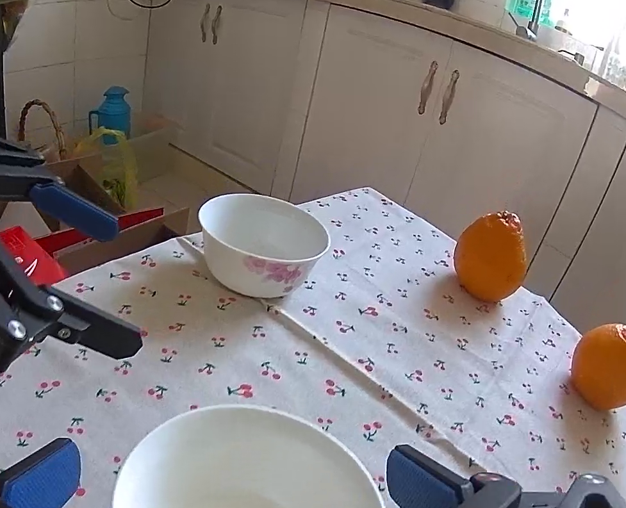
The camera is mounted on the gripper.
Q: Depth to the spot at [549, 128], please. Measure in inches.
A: ~38.0 in
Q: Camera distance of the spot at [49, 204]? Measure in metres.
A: ~0.245 m
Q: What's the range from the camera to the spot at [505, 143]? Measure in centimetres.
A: ~104.8 cm
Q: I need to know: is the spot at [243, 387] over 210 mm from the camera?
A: yes
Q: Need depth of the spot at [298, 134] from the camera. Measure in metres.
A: ~1.436 m
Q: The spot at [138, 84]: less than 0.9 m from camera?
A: no
